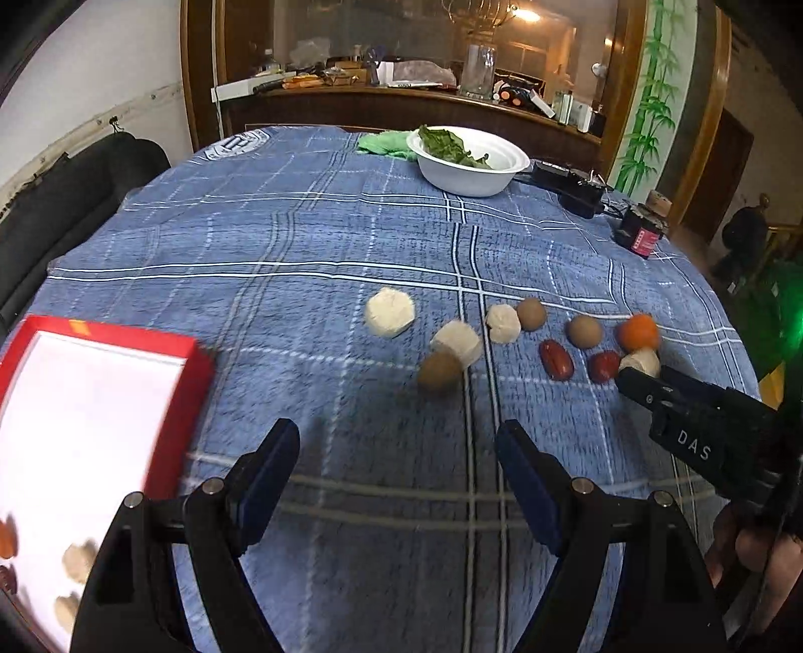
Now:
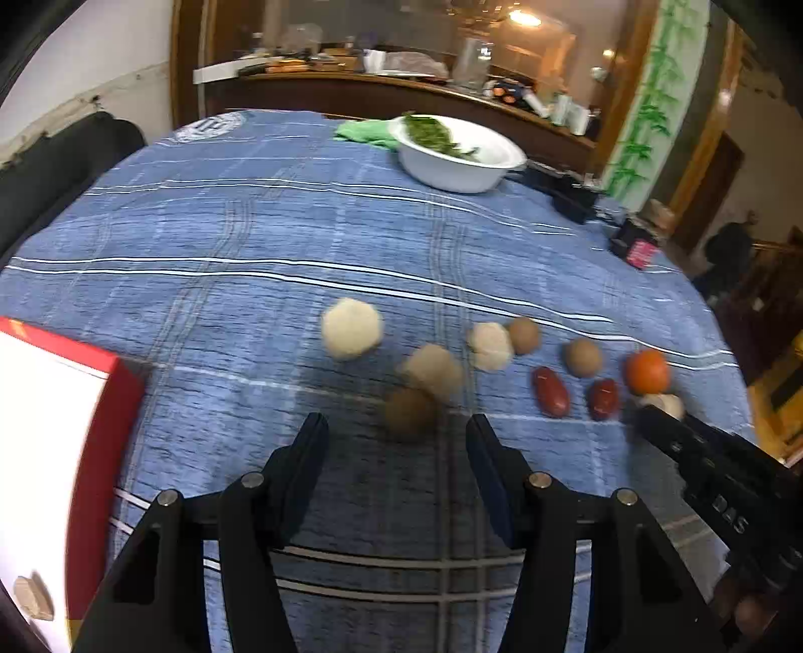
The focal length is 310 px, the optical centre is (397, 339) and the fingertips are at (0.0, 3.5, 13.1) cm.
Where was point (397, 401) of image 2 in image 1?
[430, 364]
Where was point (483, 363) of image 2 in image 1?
[498, 337]
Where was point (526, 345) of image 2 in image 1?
[535, 322]
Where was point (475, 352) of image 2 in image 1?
[491, 329]
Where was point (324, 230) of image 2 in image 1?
[359, 235]
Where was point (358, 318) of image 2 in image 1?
[395, 305]
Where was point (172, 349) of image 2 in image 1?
[237, 335]
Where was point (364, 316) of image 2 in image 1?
[399, 304]
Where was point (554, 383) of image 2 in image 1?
[560, 353]
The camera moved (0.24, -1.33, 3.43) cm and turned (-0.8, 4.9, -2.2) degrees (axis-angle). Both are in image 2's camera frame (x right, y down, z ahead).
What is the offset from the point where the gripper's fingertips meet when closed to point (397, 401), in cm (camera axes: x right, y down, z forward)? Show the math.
Same point in image 1: (430, 364)
Lens distortion: small
With the camera's turn undone = (430, 364) rotated by (0.8, -4.9, 2.2) degrees = (402, 360)
Disparity in y = 360 - 401 = -41 px
Pixels from centre = 360 - 339 = 21 px
Depth = (focal length * move down - pixels from centre * move ahead) / disparity = (310 * (-1.33) - 21 * 3.43) / (-41) = (-412.3 - 72.03) / (-41) = -484.33 / (-41) = 11.8 cm
Right of the camera = (x - centre x) * depth / focal length = (397 - 397) * 11.8 / 310 = 0.0 cm
Down from the camera = (y - centre y) * depth / focal length = (401 - 339) * 11.8 / 310 = 2.4 cm
From the fingertips = (right, down, depth) - fingertips = (0.0, 2.4, 11.8) - (0.0, 3.5, 13.1) = (0.0, -1.1, -1.3) cm
Between the fingers? maybe
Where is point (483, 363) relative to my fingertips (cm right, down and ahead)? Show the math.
Same point in image 1: (498, 337)
Lens distortion: small
With the camera's turn undone = (498, 337) rotated by (0.8, -4.9, 2.2) degrees = (469, 336)
Disparity in y = 336 - 363 = -27 px
Pixels from centre = 336 - 339 = -3 px
Depth = (focal length * move down - pixels from centre * move ahead) / disparity = (310 * (-1.33) - (-3) * 3.43) / (-27) = (-412.3 - (-10.29)) / (-27) = -402.01 / (-27) = 14.9 cm
Right of the camera = (x - centre x) * depth / focal length = (483 - 397) * 14.9 / 310 = 4.1 cm
Down from the camera = (y - centre y) * depth / focal length = (363 - 339) * 14.9 / 310 = 1.2 cm
From the fingertips = (right, down, depth) - fingertips = (4.1, 1.2, 14.9) - (0.0, 3.5, 13.1) = (4.1, -2.3, 1.8) cm
Between the fingers? no
